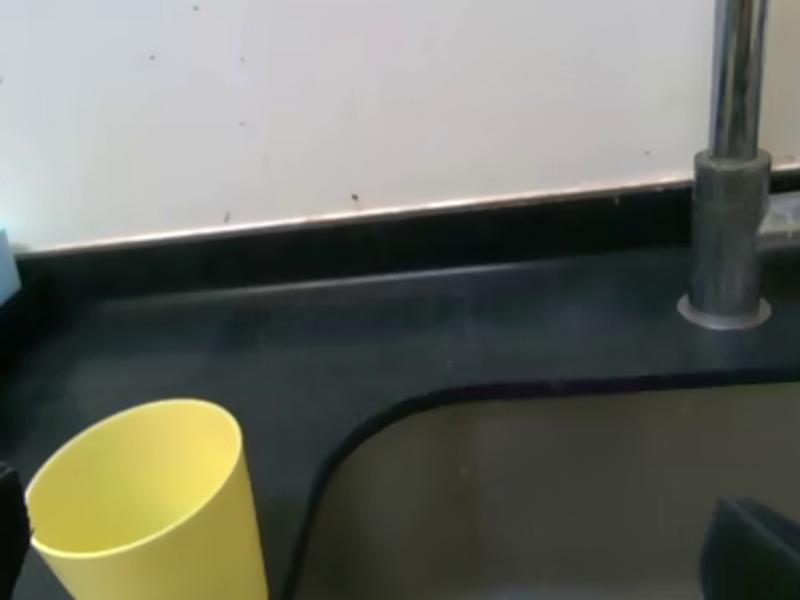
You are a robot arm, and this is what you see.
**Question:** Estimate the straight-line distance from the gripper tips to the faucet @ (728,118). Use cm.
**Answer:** The faucet @ (728,118) is 33.5 cm away.

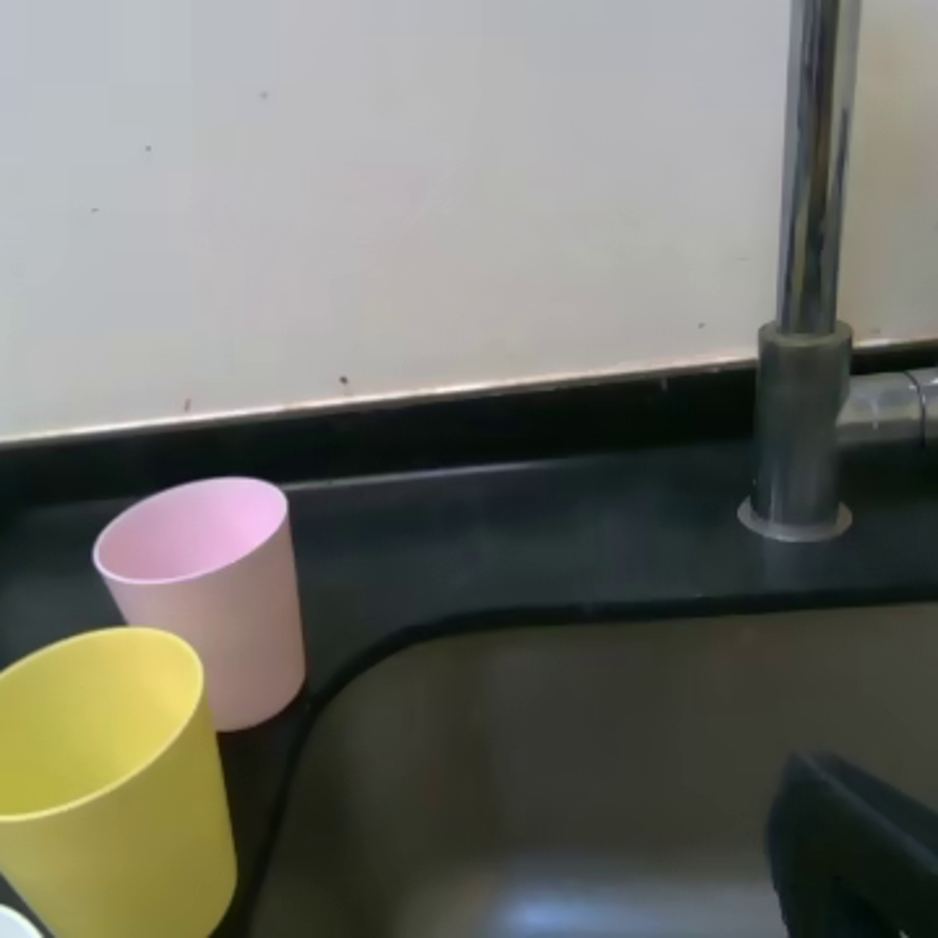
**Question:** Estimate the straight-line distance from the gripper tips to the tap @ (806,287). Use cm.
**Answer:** The tap @ (806,287) is 33.5 cm away.

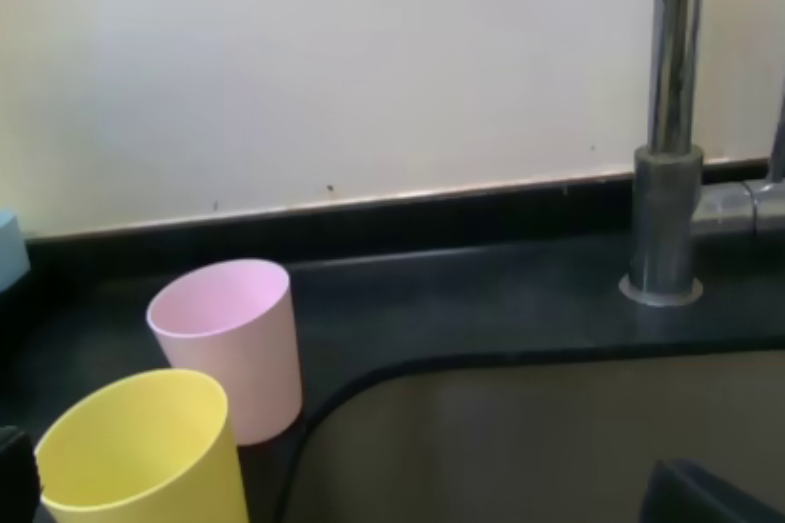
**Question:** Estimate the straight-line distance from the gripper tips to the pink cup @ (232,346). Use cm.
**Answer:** The pink cup @ (232,346) is 21.3 cm away.

